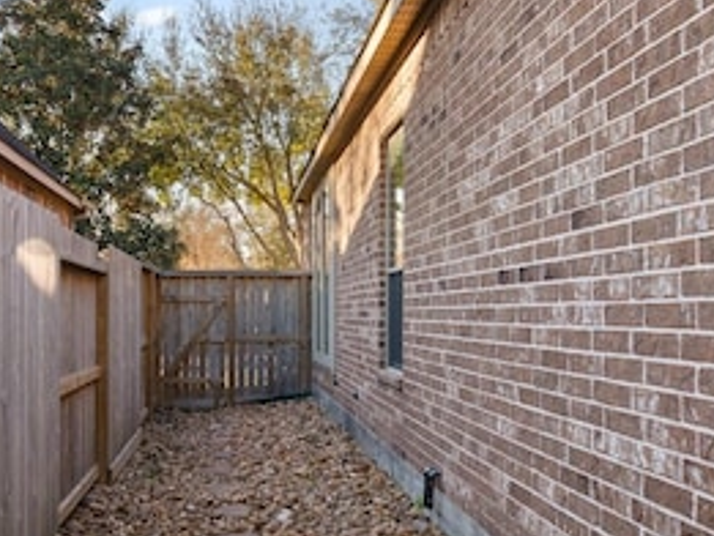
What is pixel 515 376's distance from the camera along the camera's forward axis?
13.5 ft

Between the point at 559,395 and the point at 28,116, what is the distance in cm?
1785

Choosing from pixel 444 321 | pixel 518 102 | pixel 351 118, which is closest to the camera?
pixel 518 102

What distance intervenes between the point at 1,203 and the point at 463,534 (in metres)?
2.95

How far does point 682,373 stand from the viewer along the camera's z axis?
263 centimetres

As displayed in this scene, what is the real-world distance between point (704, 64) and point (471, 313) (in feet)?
8.07

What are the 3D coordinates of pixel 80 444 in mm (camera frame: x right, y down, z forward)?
(-1961, 1249, 5850)

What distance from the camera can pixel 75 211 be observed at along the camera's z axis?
646 inches

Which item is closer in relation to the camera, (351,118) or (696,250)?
(696,250)

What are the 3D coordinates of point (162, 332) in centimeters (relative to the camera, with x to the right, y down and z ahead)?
(-299, 99, 1282)

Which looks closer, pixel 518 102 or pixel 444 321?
pixel 518 102

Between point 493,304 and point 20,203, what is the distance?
2.38 meters

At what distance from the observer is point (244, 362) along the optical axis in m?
13.3

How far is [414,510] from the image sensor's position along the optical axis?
18.9 ft

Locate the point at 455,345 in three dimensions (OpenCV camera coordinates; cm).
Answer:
(55, 46, 517)

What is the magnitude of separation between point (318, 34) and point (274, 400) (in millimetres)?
11366

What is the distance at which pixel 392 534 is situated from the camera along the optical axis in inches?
207

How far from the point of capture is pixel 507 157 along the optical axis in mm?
4294

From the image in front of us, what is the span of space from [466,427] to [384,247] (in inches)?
123

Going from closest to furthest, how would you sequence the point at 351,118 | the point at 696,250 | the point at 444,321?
the point at 696,250, the point at 444,321, the point at 351,118

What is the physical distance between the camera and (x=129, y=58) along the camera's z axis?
65.0 ft

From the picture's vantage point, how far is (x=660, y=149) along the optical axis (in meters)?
2.80

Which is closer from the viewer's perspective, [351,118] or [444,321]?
[444,321]
